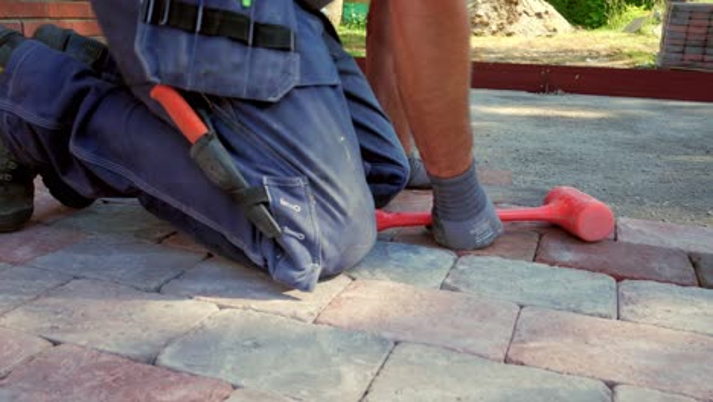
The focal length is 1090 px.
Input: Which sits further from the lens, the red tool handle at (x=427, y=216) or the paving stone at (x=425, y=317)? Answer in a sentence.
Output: Comparing how far the paving stone at (x=425, y=317) and the red tool handle at (x=427, y=216) are from the camera, the farther is the red tool handle.
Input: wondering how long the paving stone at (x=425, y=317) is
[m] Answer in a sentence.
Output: The physical length of the paving stone at (x=425, y=317) comes to roughly 0.212 m.
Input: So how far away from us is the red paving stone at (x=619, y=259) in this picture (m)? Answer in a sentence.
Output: The distance between the lens and the red paving stone at (x=619, y=259) is 1.448 m.
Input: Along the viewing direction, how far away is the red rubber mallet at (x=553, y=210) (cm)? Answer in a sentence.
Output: The red rubber mallet at (x=553, y=210) has a depth from the camera of 152.9 cm.
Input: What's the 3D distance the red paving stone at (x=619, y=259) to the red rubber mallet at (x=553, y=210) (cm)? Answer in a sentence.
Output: A straight line from the red paving stone at (x=619, y=259) to the red rubber mallet at (x=553, y=210) would be 12.6 cm long.
